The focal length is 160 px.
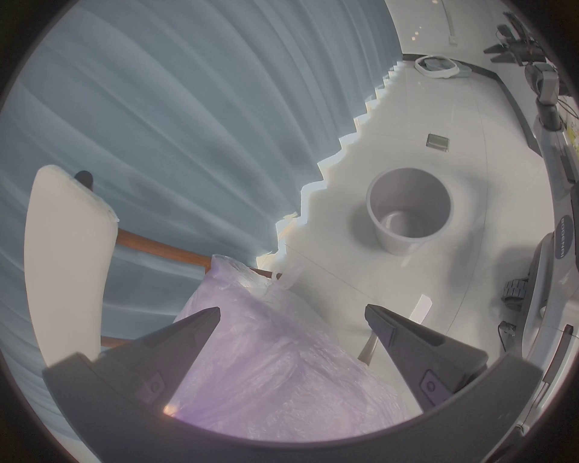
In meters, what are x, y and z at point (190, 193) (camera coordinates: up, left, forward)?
(0.106, 0.269, 0.378)

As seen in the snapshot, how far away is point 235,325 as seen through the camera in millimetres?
177

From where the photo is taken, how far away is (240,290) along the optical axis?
205 mm

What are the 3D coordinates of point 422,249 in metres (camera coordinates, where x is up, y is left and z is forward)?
(-0.064, -0.482, 0.457)

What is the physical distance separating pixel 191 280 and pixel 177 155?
434 mm

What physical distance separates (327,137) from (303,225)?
0.459m

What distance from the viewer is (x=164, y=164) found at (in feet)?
1.033

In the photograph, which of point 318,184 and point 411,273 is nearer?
point 411,273

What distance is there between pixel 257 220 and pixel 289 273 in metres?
0.276

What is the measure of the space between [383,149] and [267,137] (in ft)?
1.963

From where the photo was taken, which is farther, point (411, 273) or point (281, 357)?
point (411, 273)

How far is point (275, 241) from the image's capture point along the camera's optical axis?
28.16 inches

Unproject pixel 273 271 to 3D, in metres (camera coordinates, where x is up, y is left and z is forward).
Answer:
(-0.188, 0.078, 0.738)

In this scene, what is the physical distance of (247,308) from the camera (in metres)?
0.188

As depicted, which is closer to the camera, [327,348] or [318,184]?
[327,348]

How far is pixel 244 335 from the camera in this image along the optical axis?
0.548ft

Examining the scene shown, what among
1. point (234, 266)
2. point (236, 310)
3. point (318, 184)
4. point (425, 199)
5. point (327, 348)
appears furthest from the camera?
point (318, 184)

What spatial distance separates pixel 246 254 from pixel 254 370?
1.857 feet

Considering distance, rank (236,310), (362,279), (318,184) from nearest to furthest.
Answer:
(236,310) < (362,279) < (318,184)

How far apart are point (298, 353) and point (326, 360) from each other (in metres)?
0.029

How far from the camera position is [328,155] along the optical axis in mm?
785

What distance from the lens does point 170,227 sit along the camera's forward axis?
41.1cm

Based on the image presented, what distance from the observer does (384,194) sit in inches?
17.53
